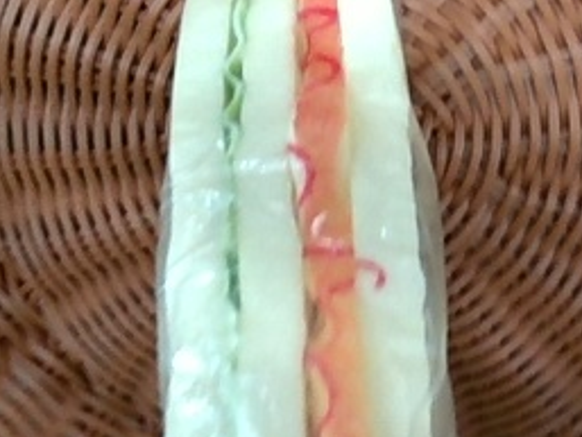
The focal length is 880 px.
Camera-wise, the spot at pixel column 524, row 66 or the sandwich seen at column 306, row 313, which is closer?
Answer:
That would be the sandwich seen at column 306, row 313.
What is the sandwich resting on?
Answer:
A brown woven wicker surface
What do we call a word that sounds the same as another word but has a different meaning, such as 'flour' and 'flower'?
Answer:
It is called a homophone.
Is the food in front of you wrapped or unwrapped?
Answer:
Wrapped in clear plastic
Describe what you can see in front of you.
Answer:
A sandwich with pale bread, a green layer and an orange layer with thin red strands lies in clear plastic wrap. Beneath it is a brown woven surface that looks like wicker and fills the rest of the view.
